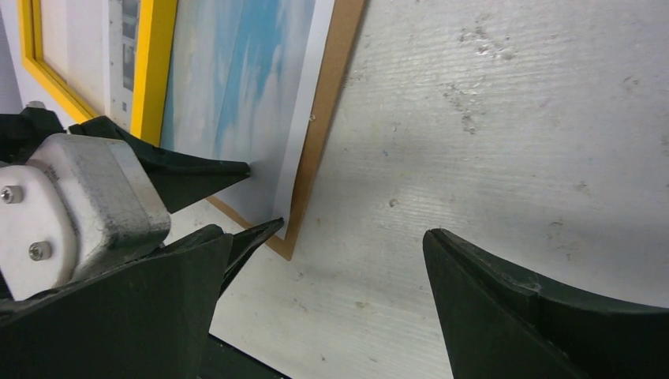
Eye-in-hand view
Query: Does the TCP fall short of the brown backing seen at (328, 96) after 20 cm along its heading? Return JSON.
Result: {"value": false}
